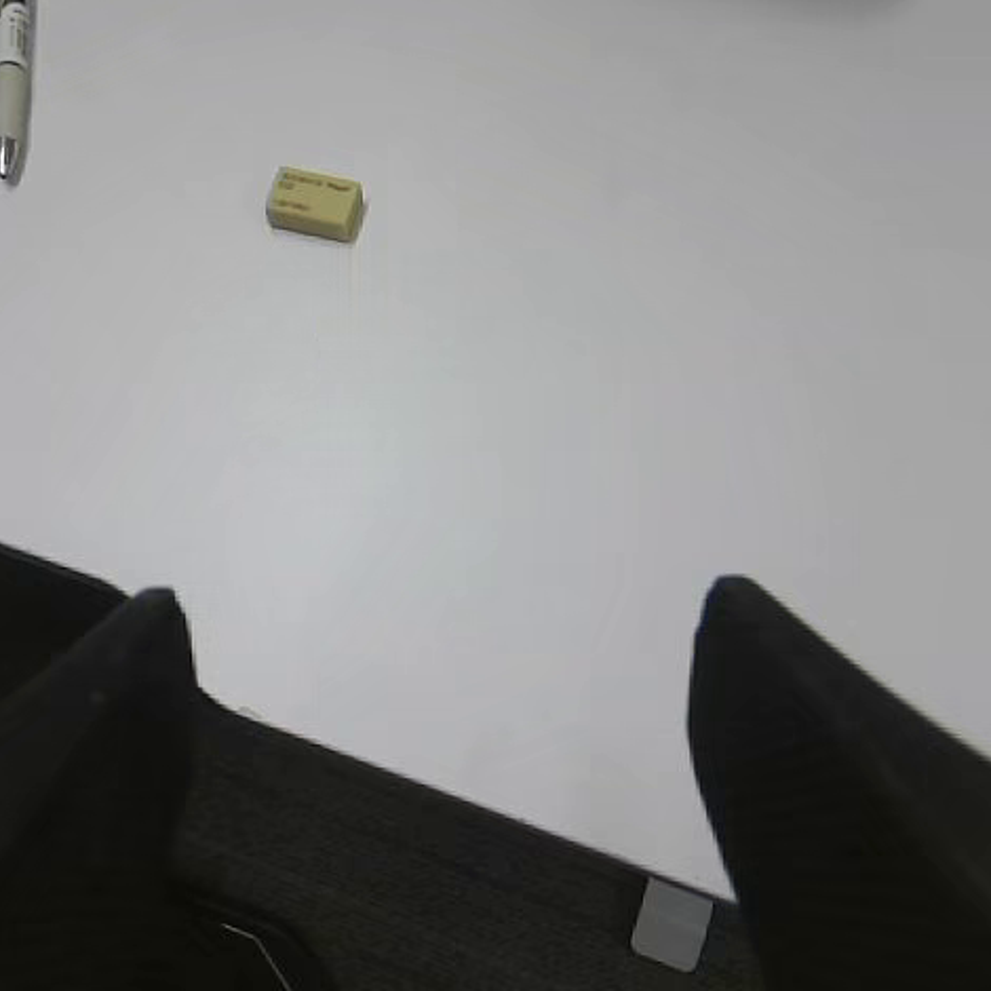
Horizontally, the white pen is offset from the gripper to the left.
The side of the gripper that the eraser is on is the left.
